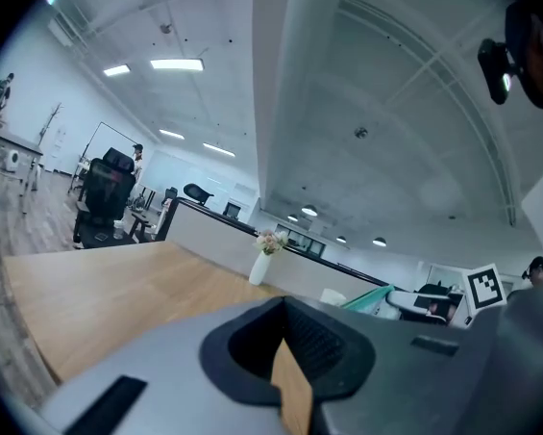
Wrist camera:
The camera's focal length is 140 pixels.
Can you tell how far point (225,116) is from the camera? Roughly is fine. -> About 332 centimeters.
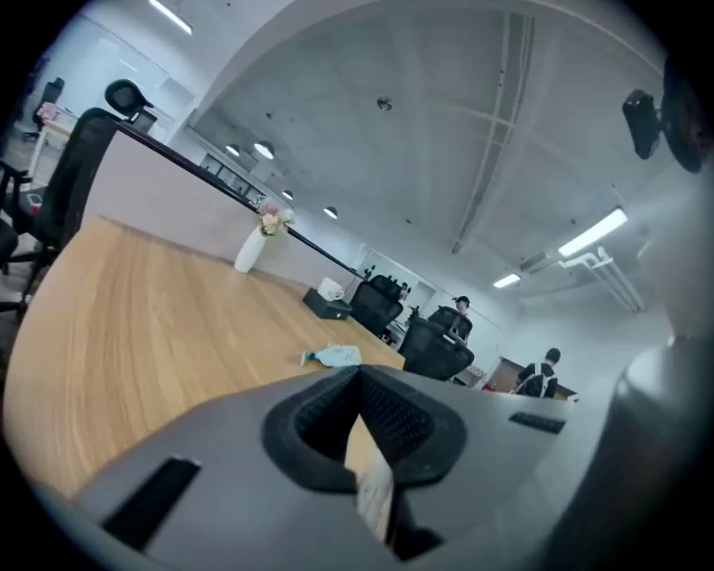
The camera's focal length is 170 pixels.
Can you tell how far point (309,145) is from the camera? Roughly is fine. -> About 351 centimeters.
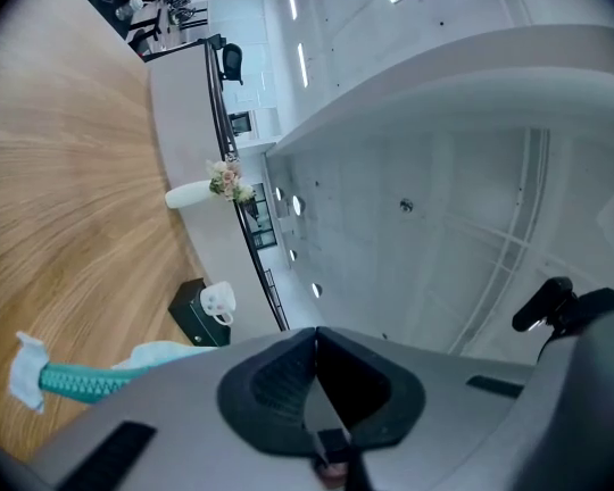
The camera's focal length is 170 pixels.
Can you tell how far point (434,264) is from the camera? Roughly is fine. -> About 238 centimeters.
